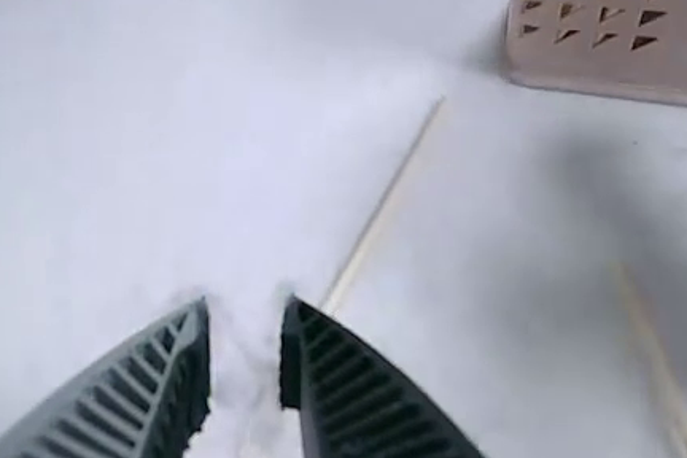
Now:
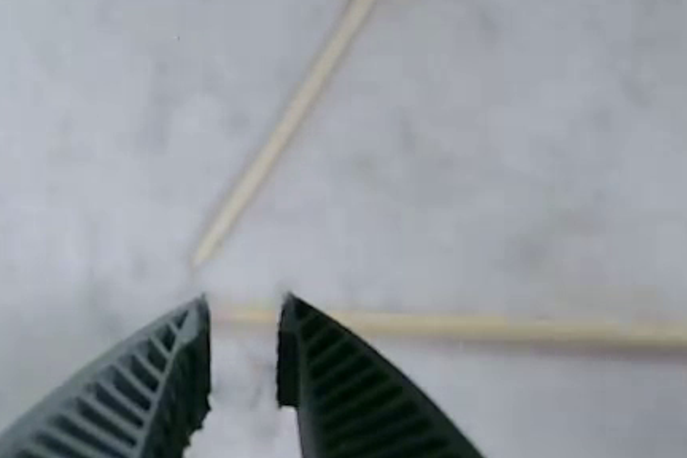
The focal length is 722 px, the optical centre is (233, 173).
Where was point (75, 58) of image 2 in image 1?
[149, 310]
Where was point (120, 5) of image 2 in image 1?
[177, 276]
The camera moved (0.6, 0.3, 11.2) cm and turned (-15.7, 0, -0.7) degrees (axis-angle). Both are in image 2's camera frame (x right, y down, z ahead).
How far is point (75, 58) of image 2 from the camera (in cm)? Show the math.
In image 1: (149, 310)
Lens distortion: small
Without the rotation = (149, 310) rotated by (15.7, 0, 0.7) degrees = (150, 109)
Shift in x = 150 - 75 = 75 px
Pixels from centre = 150 - 233 = -83 px
Depth = (focal length × move right - pixels from centre × move ahead) / shift = (722 × 0.6 - (-83) × 11.2) / 75 = (433.2 - (-929.6)) / 75 = 1362.8 / 75 = 18.2 cm
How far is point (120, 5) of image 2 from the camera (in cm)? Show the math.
In image 1: (177, 276)
Lens distortion: small
Without the rotation = (177, 276) rotated by (15.7, 0, 0.7) degrees = (177, 76)
Shift in y = 76 - 5 = 71 px
Pixels from centre = 76 - 173 = -97 px
Depth = (focal length × move down - pixels from centre × move ahead) / shift = (722 × 0.3 - (-97) × 11.2) / 71 = (216.6 - (-1086.4)) / 71 = 1303 / 71 = 18.4 cm
